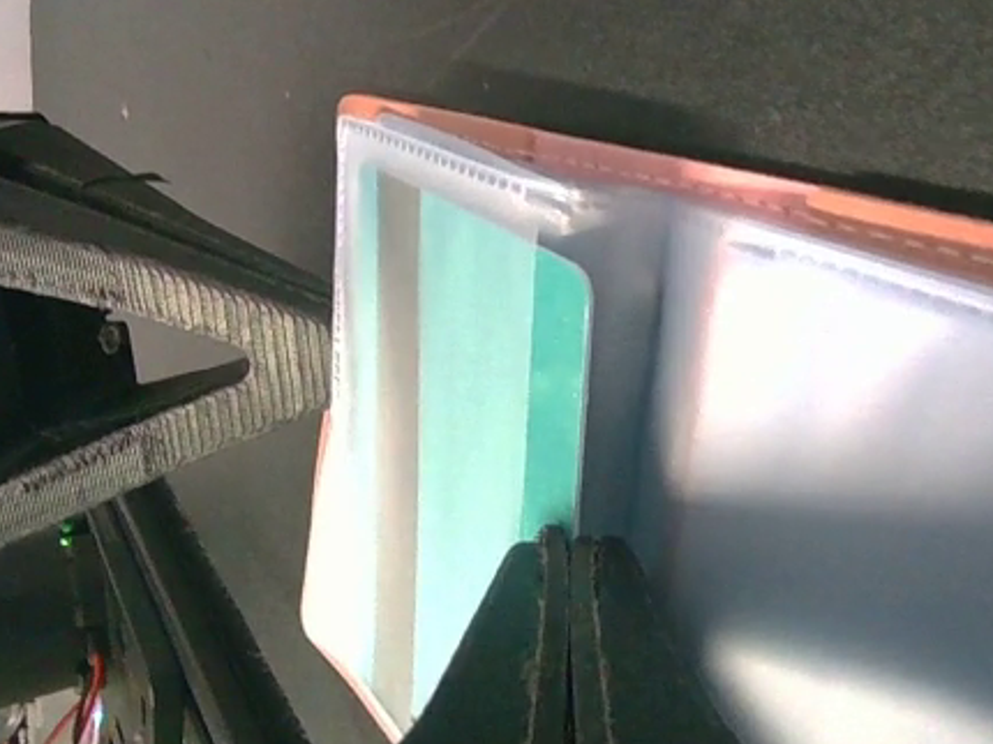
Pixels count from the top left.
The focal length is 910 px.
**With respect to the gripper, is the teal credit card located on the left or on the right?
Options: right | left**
left

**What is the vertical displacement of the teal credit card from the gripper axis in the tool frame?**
Up by 0.5 inches.

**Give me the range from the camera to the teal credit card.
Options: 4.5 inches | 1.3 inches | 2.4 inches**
4.5 inches

